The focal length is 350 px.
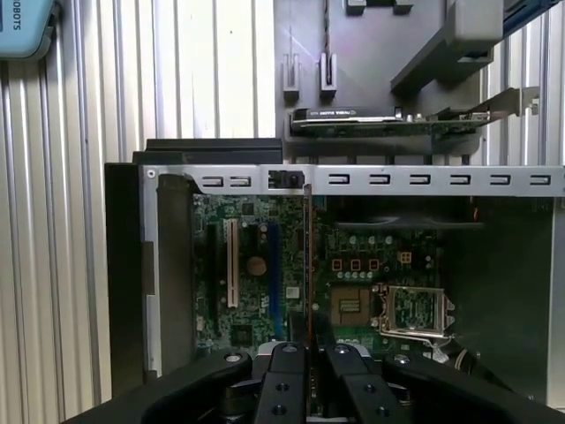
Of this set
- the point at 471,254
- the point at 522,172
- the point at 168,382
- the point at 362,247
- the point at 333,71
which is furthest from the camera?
the point at 362,247

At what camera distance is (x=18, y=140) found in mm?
361

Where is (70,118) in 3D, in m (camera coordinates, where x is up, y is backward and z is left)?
(0.101, -0.358, 0.221)

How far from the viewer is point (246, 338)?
35.6cm

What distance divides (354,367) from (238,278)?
9.88 inches

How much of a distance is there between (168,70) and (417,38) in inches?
9.93

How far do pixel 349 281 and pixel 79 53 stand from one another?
0.361m

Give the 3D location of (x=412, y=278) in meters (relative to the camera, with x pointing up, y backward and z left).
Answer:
(-0.063, -0.350, -0.131)

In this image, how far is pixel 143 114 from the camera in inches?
14.04

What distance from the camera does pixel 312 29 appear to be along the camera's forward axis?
1.129 feet

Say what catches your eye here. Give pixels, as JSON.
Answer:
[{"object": "ram", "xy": [308, 265]}]

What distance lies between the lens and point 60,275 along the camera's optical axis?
369 mm

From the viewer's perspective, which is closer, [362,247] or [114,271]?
[114,271]

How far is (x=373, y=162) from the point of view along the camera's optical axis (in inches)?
14.10

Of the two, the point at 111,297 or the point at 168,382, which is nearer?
the point at 168,382

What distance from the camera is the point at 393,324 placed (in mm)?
348

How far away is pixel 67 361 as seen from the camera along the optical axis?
0.374 meters

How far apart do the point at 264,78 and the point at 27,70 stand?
244 millimetres
